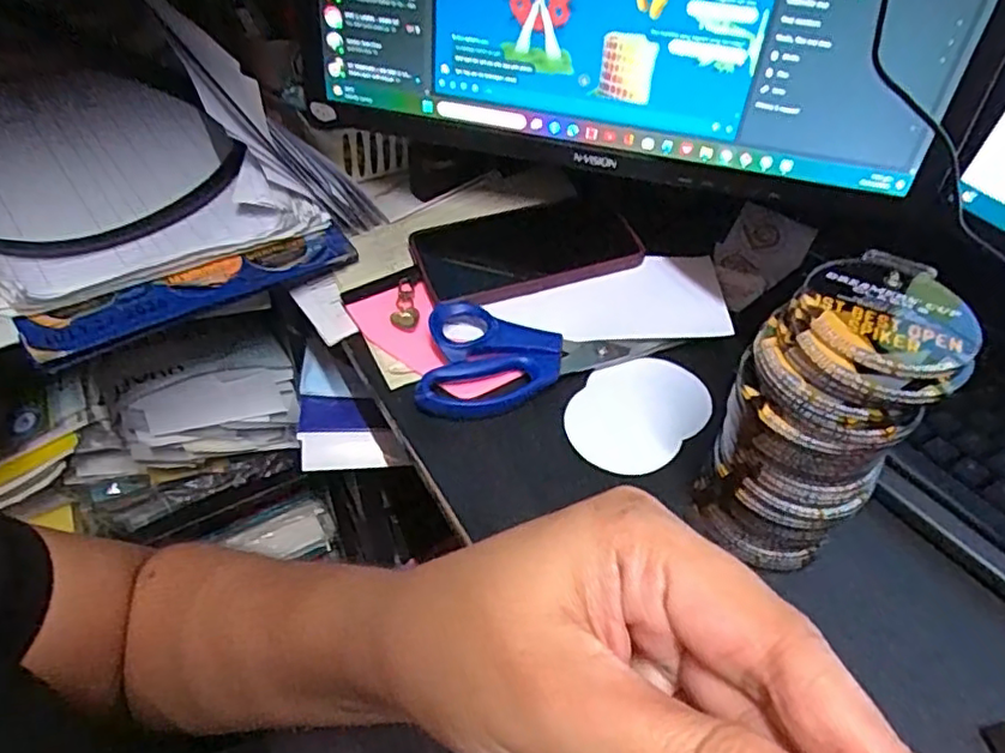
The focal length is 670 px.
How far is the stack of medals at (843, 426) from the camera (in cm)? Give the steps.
Endpoints: (935, 269), (711, 540)
True span: about 18.2 cm
Span in pixels = sqrt((935 - 711)^2 + (540 - 269)^2) = 352 px
Depth = focal length * true span / span in pixels = 670 * 18.2 / 352 = 34.6 cm
